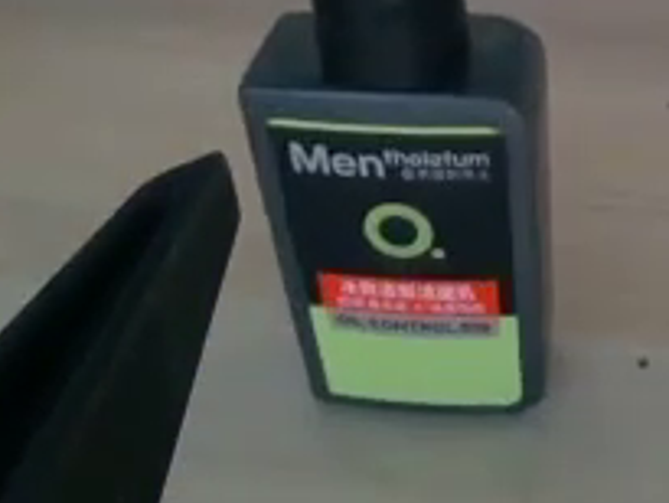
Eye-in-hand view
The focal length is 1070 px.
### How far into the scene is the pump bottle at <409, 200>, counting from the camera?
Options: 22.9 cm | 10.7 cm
22.9 cm

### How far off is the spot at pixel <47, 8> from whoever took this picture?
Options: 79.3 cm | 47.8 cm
47.8 cm

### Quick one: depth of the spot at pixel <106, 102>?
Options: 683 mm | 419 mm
419 mm

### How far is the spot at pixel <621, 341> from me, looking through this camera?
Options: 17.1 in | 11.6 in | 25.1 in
11.6 in

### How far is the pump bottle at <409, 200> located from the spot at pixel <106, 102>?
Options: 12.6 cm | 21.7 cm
21.7 cm

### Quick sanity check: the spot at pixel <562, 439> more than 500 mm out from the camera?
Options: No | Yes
No

